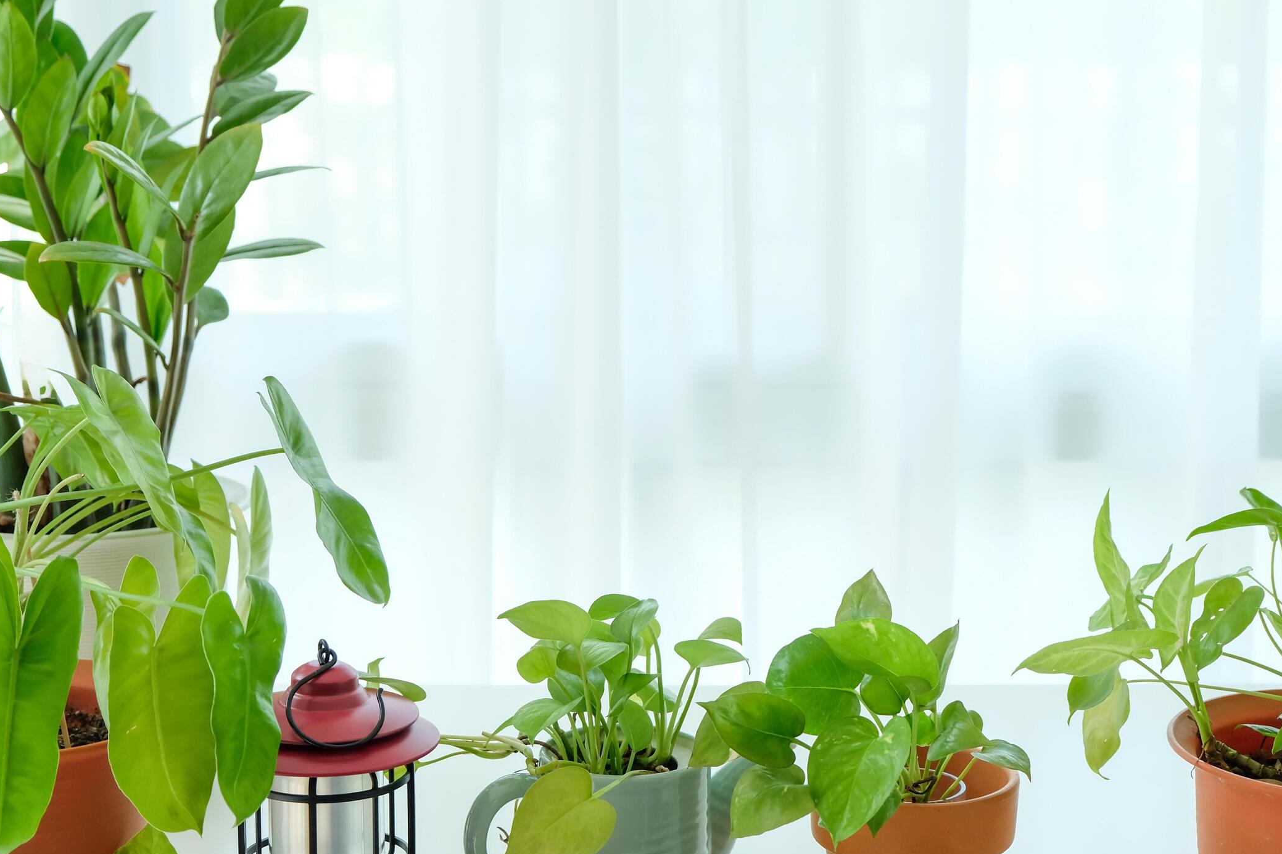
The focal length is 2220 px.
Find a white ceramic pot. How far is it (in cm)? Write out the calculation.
Position in the image: (115, 566)
Edge pixels: (78, 655), (163, 531)
Span in pixels = sqrt((163 - 78)^2 + (655 - 531)^2) = 150 px
Physical span: about 9.8 cm
Distance from the camera = focal length * physical span / span in pixels = 2220 * 9.8 / 150 = 145.0 cm
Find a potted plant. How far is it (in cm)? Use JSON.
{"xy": [878, 776], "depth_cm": 108.6}
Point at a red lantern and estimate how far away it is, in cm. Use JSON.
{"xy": [334, 852], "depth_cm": 118.8}
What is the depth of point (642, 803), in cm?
118.2
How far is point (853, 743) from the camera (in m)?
1.110
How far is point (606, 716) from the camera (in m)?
1.246
